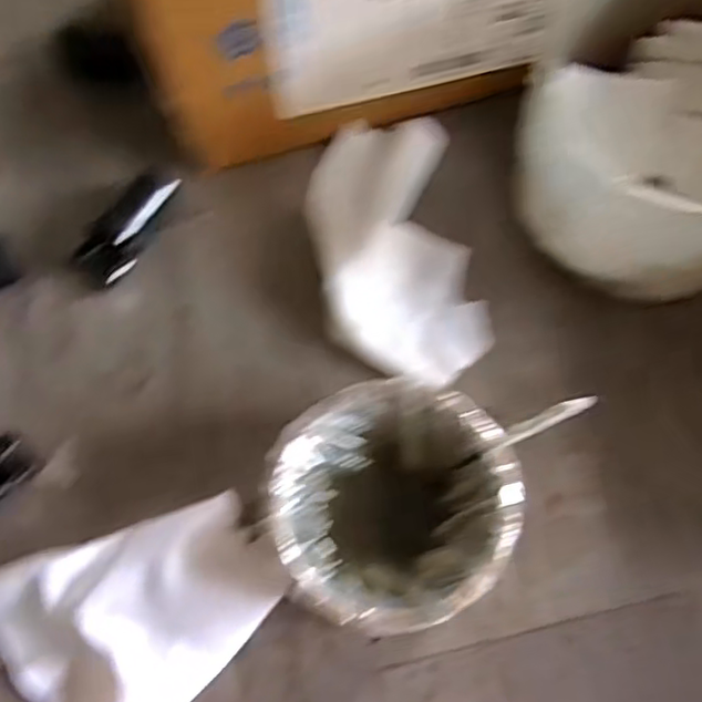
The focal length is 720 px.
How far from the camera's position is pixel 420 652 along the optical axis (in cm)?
27.0

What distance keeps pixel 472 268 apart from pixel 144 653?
0.207 m

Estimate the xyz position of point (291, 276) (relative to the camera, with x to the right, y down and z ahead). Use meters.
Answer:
(-0.026, -0.031, 0.325)

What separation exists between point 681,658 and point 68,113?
14.02 inches

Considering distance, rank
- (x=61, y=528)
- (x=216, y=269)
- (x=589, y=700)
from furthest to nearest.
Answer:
1. (x=216, y=269)
2. (x=61, y=528)
3. (x=589, y=700)

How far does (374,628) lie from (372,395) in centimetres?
8.1

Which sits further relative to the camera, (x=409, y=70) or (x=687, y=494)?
(x=409, y=70)

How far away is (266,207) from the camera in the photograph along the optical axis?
1.103 feet

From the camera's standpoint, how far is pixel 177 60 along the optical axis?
284 millimetres

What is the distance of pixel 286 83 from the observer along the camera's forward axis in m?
0.307

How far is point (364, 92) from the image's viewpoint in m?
0.324

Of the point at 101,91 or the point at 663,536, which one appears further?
the point at 101,91

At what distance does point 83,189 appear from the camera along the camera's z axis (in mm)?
352

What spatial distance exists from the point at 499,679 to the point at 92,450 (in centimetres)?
19.1

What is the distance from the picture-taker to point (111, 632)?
26.0cm

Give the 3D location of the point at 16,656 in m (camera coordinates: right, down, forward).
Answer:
(-0.132, 0.120, 0.273)

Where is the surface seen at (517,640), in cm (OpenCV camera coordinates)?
(6.6, 11.4, 26.9)

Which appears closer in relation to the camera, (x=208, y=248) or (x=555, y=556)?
(x=555, y=556)

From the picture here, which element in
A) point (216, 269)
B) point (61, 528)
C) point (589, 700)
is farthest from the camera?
point (216, 269)

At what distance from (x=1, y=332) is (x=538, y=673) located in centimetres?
26.7

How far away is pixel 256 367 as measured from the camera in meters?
0.315

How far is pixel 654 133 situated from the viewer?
1.029 ft

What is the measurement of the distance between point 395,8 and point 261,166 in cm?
8.8
